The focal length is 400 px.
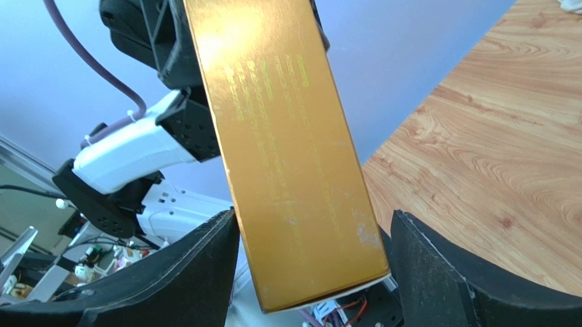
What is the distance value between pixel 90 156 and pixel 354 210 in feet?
1.350

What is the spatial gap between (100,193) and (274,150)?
16.89 inches

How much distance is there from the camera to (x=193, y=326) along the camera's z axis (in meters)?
0.102

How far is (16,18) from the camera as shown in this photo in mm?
638

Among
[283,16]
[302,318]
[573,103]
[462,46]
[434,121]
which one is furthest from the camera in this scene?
[462,46]

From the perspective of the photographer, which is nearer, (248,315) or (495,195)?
(495,195)

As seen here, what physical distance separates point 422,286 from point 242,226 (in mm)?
52

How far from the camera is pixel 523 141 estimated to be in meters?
0.514

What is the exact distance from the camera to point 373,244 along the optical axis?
4.41 inches

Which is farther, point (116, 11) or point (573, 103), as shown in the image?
point (573, 103)

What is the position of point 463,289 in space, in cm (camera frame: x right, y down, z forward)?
(3.5, 2.5, 7.6)

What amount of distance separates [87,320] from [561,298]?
0.257 feet

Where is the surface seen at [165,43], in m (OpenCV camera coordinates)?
(-0.062, -0.059, 0.202)

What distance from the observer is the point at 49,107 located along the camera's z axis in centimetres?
68.9

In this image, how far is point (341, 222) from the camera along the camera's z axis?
0.368ft

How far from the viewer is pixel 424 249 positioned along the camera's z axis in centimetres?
10.3

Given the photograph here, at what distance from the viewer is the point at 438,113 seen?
2.292ft

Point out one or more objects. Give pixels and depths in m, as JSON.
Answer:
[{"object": "orange toothpaste carton", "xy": [287, 142], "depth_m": 0.117}]
